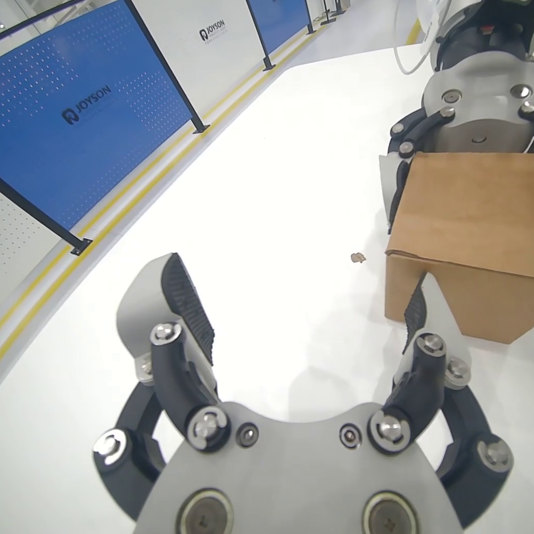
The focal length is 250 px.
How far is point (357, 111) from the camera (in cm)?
38.1
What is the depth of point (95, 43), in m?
1.439
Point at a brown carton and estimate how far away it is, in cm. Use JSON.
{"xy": [490, 223], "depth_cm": 11.5}
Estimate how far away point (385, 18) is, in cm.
289.4
